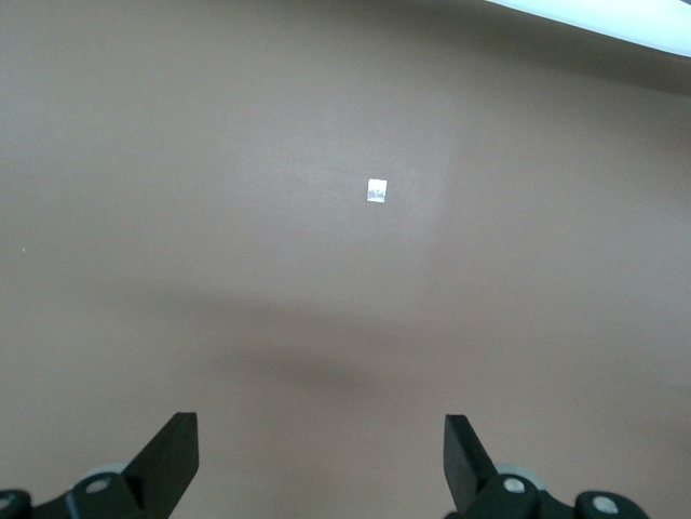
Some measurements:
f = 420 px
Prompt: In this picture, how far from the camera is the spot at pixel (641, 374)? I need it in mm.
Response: 619 millimetres.

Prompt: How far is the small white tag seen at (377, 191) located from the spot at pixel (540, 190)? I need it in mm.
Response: 230 millimetres.

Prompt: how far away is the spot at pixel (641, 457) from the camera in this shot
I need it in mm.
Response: 632 millimetres.

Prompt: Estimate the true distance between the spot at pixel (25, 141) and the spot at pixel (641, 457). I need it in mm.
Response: 978 millimetres.

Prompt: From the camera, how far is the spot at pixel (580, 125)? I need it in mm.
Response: 577 millimetres.

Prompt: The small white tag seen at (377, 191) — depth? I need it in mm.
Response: 568 millimetres.

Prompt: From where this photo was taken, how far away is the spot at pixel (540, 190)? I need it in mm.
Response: 582 millimetres.

